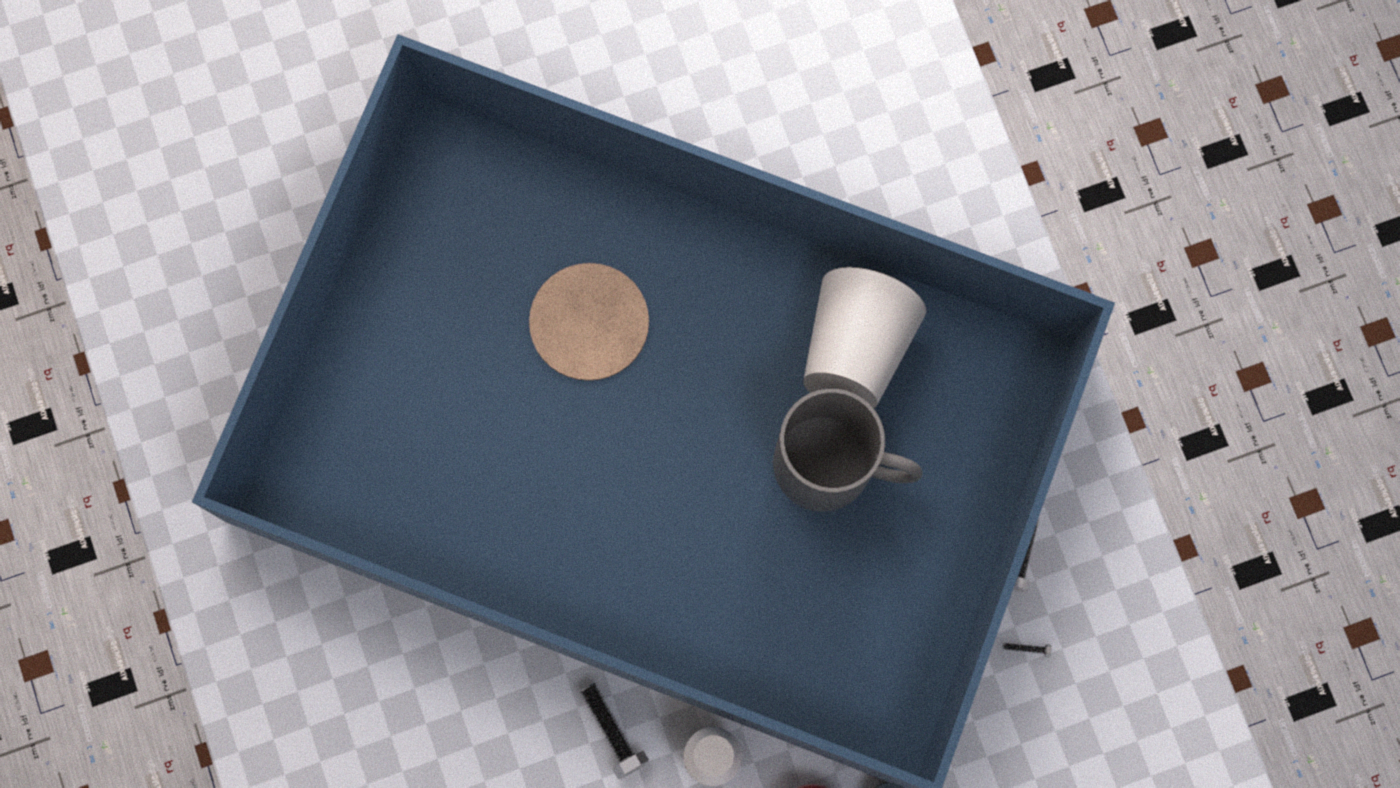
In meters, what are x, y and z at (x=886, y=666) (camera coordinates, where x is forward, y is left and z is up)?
(1.620, -0.150, -0.219)

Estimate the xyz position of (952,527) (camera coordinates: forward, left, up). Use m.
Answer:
(1.642, -0.205, -0.109)

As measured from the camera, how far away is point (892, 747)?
160.8 centimetres

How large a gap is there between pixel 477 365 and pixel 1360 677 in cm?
123.9

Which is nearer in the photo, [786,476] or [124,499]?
[786,476]

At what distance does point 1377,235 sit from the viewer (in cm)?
246.8

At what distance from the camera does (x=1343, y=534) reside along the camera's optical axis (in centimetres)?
239.7

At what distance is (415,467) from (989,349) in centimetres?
48.2

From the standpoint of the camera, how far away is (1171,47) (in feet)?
8.238

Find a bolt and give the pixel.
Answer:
(613, 734)

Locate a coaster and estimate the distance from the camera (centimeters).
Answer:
(589, 321), 166.7 centimeters

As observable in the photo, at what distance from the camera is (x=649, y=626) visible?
1624 mm

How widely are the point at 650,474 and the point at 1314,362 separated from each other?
111.6cm

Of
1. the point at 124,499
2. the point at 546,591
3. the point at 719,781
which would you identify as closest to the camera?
the point at 719,781

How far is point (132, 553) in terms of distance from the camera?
237.5 centimetres

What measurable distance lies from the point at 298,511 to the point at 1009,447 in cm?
58.2

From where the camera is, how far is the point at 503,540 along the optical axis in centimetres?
163.6

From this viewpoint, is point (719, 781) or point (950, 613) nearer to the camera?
point (719, 781)

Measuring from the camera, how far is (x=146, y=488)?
164.3cm
